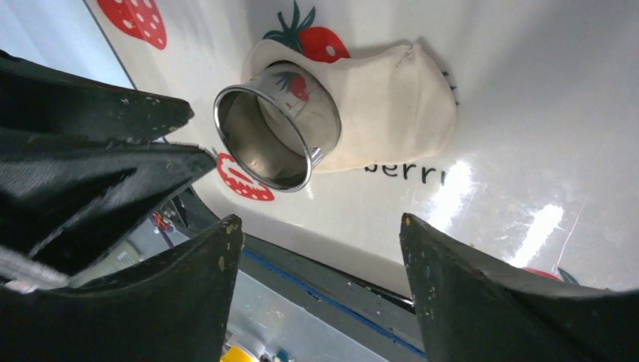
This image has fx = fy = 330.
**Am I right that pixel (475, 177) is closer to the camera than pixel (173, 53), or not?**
yes

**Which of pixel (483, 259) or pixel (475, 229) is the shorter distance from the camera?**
pixel (483, 259)

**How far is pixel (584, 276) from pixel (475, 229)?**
1.9 inches

